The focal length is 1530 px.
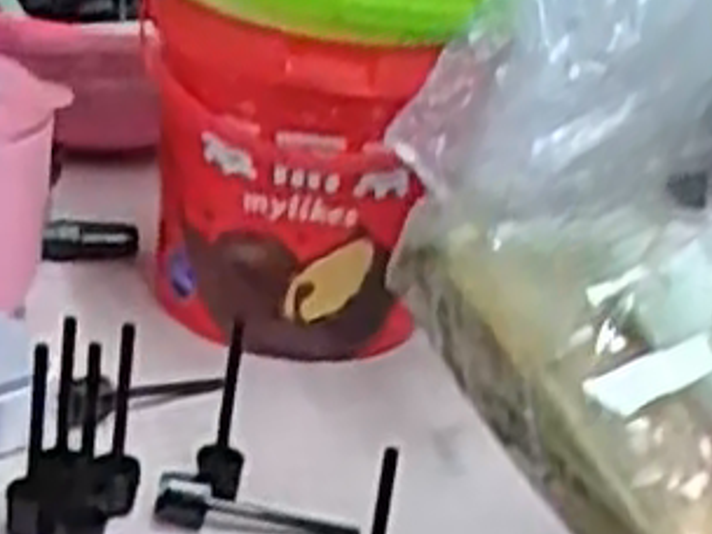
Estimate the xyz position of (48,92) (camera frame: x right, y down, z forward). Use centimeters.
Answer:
(-10.6, -6.0, 52.7)

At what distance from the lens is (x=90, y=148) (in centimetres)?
68.4

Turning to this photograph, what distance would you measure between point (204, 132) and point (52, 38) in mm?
154

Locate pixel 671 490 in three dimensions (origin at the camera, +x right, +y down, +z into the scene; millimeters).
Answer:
(55, 39, 268)

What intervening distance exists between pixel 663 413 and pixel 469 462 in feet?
0.83

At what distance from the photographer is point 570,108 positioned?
0.51 meters

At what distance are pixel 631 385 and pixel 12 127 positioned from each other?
0.28 meters

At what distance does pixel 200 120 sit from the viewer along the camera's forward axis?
545 millimetres

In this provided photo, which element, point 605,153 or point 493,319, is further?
point 605,153

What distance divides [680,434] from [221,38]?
288mm

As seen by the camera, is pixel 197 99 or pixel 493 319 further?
pixel 197 99

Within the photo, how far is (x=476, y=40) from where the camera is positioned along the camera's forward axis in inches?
19.54

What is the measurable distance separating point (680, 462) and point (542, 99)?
245 millimetres

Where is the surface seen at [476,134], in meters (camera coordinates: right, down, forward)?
(0.039, -0.043, 0.504)

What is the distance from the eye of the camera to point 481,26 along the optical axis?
50.4 cm

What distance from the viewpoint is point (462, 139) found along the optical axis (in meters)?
0.51

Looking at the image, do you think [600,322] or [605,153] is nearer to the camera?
[600,322]

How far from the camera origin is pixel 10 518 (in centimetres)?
44.5

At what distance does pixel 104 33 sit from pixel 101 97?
0.03 m

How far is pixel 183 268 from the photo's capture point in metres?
0.57

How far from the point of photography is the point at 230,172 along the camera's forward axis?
0.54m
